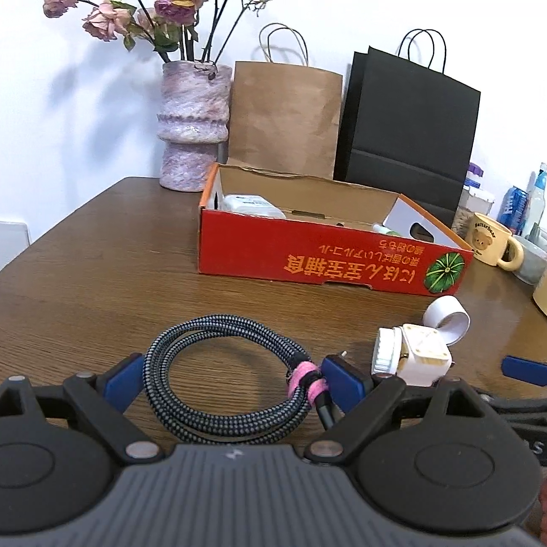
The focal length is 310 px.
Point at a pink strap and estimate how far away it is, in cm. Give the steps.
Position in the image: (306, 367)
Opposite edges: (288, 387), (312, 362)
Apparent size = √((312 − 288)² + (387 − 362)²) = 35 px
Actual size ≈ 1.8 cm
Depth = focal length × actual size ÷ apparent size = 310 × 1.8 ÷ 35 = 15.9 cm
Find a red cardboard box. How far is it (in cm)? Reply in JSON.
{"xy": [325, 240], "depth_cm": 29.5}
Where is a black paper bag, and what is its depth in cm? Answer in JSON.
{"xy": [406, 131], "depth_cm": 45.7}
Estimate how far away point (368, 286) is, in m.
0.331
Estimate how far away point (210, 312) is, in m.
0.273
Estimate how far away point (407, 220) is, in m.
0.457
